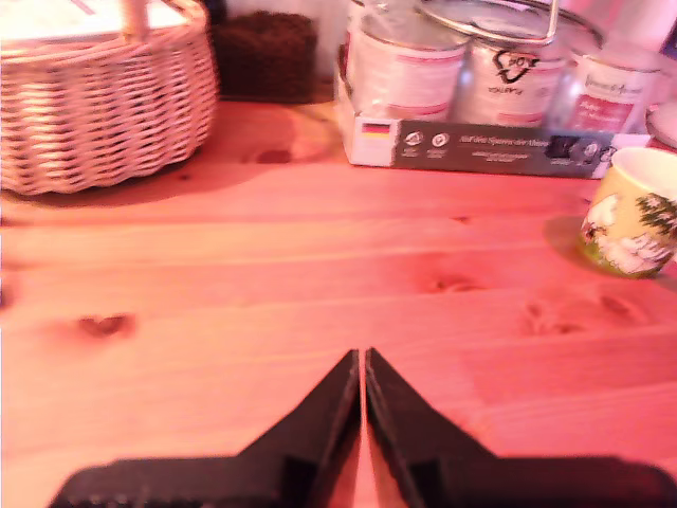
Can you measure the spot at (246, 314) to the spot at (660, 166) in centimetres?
about 36.0 cm
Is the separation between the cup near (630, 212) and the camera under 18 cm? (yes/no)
no
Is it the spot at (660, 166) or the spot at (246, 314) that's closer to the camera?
the spot at (246, 314)
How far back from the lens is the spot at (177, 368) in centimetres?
about 27.9 cm
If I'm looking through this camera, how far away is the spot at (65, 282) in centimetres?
about 32.0 cm
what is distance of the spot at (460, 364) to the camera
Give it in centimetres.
about 30.7 cm
